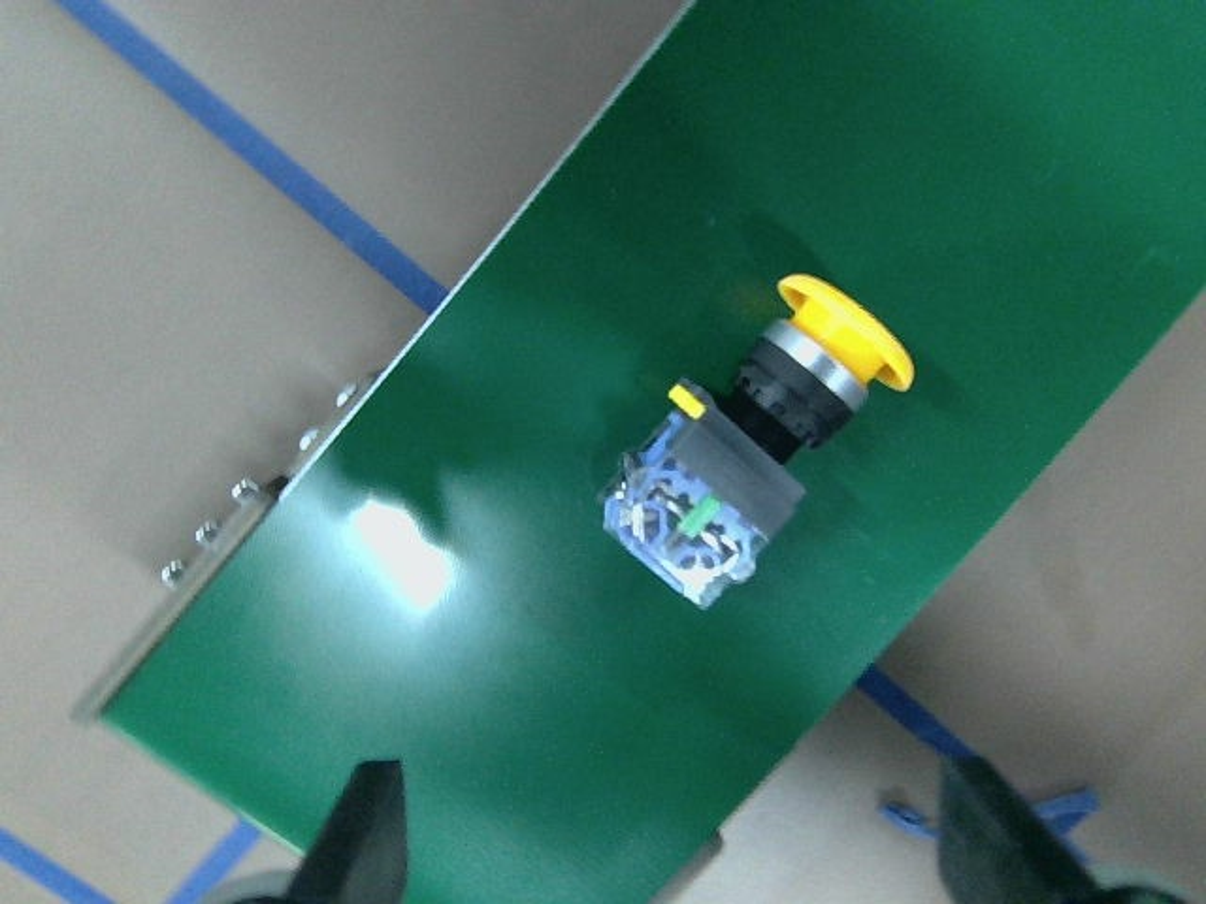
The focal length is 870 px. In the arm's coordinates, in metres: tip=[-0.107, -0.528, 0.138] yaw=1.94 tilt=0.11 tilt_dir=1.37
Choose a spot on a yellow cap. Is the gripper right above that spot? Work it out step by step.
Yellow cap: at (826, 315)
Spot straight below the gripper: (629, 626)
Error right in the picture: about 0.044 m
Error up in the picture: about 0.081 m
Picture right, in the arm's axes = (cos(yaw), sin(yaw)) = (cos(1.94), sin(1.94)) = (-0.361, 0.933)
Picture up, in the arm's axes = (-sin(yaw), cos(yaw)) = (-0.933, -0.361)
Move = error right * picture right + error up * picture up = 0.044 * (-0.361, 0.933) + 0.081 * (-0.933, -0.361) = (-0.091, 0.012) m
New position = tip + move = (-0.107, -0.528) + (-0.091, 0.012) = (-0.198, -0.516) m
Length of the move = sqrt((-0.091)^2 + 0.012^2) = 0.092 m
Lined up (within 0.02 m)? 0.092 >= 0.02, so no
